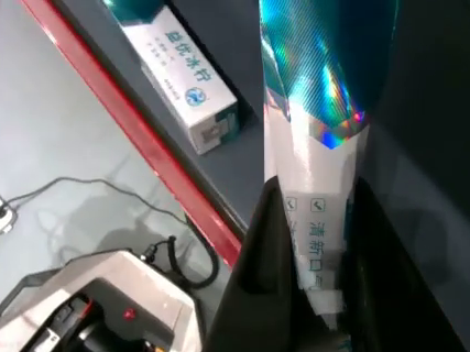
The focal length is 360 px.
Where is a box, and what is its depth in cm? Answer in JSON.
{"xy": [193, 89], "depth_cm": 24.5}
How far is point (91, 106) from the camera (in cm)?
129.5
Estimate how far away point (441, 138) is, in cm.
29.7
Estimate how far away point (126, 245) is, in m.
1.213
